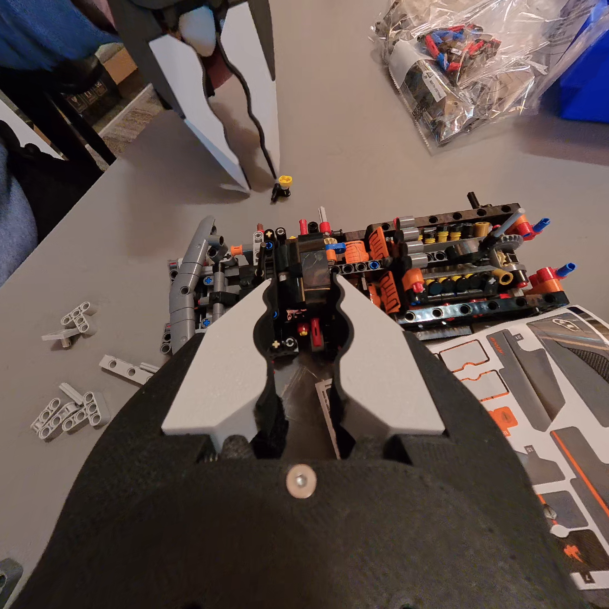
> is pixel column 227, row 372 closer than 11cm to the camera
Yes.
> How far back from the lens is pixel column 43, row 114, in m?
Depth: 0.400m.
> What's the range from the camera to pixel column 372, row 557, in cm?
Somewhere near 4.1cm.
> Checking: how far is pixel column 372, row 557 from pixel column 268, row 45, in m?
That's roughly 0.257m.
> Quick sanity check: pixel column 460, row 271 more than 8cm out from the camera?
Yes.
